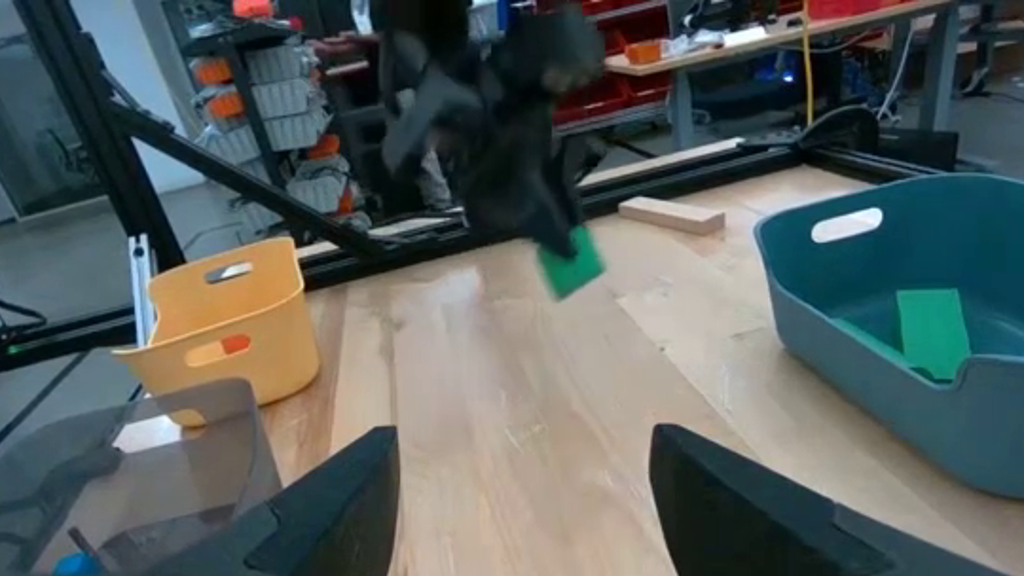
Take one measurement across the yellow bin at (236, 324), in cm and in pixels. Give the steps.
Real size ≈ 13.2 cm
Edges: (121, 358), (308, 311)
Size in the image = √((308 − 121)² + (358 − 311)²) = 193 px
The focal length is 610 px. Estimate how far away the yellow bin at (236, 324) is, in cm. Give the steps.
Depth = focal length × real size ÷ size in the image = 610 × 13.2 ÷ 193 = 41.7 cm
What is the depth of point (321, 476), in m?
0.081
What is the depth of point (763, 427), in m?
0.329
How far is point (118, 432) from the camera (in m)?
0.350
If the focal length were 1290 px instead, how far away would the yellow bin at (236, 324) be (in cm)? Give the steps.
Depth = focal length × real size ÷ size in the image = 1290 × 13.2 ÷ 193 = 88.2 cm
